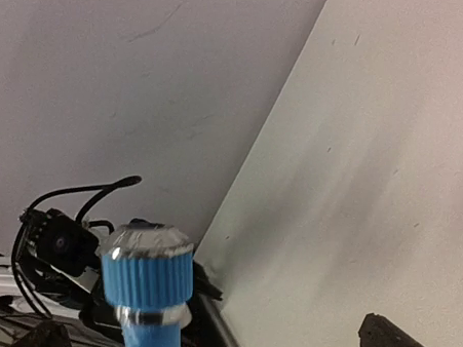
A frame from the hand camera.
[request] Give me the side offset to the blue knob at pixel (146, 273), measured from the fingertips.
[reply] Something like 2.6cm to the left.
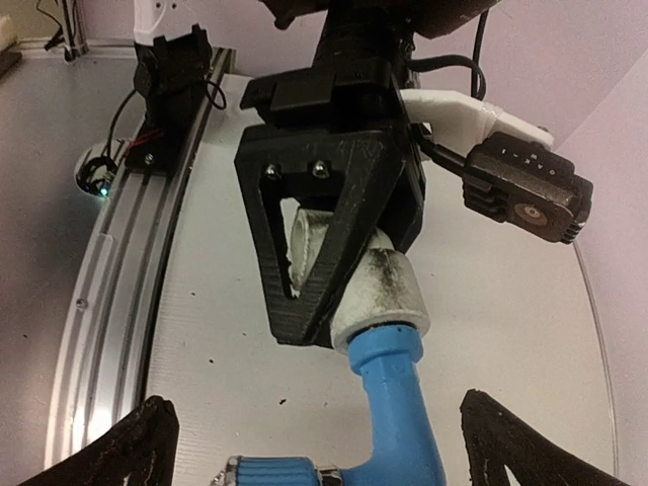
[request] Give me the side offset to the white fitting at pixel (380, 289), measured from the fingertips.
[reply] Something like 1.9cm to the right.
